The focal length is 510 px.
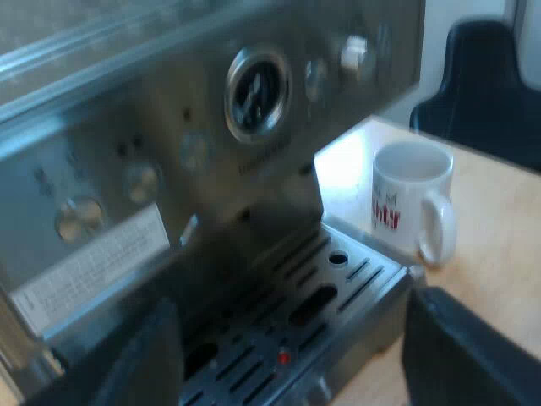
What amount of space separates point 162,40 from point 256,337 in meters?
0.278

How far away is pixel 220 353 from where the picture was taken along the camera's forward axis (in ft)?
1.379

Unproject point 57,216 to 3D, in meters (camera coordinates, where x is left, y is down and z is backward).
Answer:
(0.086, 0.000, -0.202)

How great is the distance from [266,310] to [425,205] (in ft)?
0.628

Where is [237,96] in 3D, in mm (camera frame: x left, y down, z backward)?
(19, -58, -248)

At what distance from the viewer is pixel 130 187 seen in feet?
0.726

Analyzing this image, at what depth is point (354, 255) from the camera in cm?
49.0

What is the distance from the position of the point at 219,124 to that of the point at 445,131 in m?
1.097

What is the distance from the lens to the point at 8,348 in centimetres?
21.2

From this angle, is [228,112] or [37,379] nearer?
[228,112]

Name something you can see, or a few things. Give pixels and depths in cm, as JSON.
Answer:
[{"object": "table", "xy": [500, 254], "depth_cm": 55.3}]

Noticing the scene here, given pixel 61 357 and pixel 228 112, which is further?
pixel 61 357

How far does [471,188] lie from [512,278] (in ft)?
0.498

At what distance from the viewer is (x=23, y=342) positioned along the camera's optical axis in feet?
0.701

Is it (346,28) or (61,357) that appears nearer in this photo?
(346,28)

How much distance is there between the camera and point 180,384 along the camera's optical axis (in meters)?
0.120

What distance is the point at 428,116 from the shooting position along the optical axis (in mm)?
1288

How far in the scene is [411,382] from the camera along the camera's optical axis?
0.115 meters
